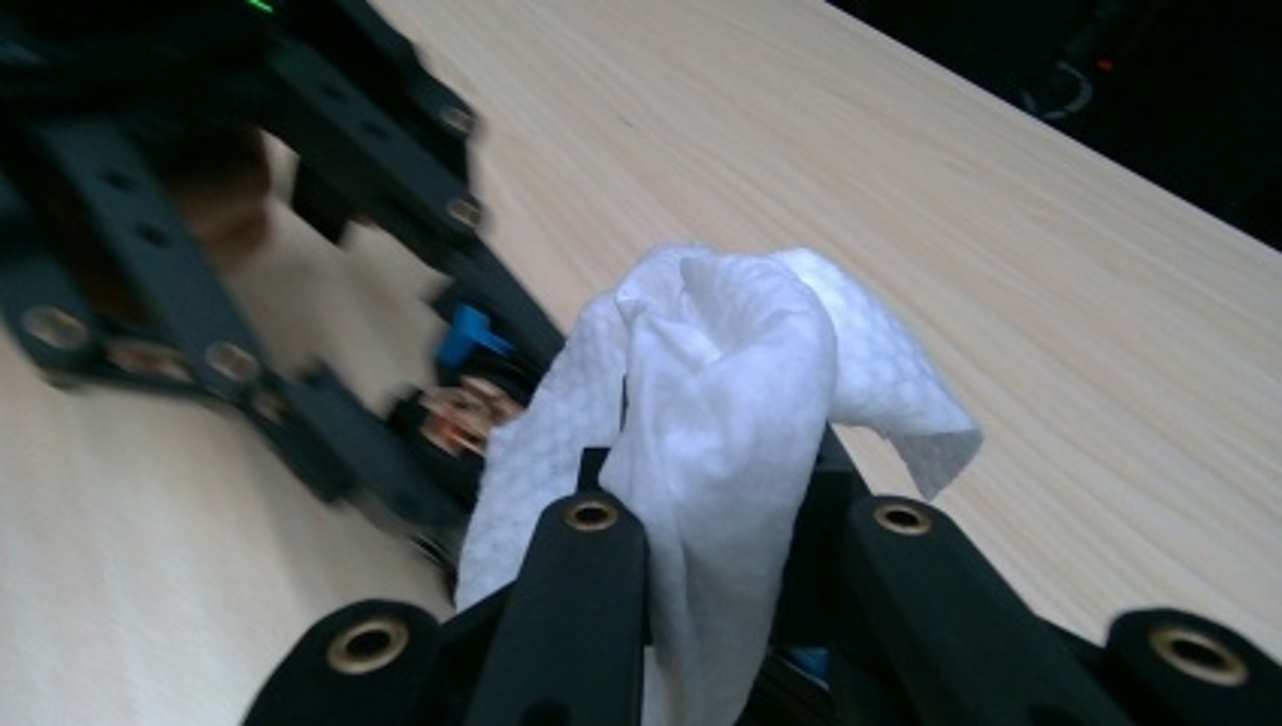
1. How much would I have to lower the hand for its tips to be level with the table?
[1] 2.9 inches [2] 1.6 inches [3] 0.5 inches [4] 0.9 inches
1
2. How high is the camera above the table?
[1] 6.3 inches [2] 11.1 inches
1
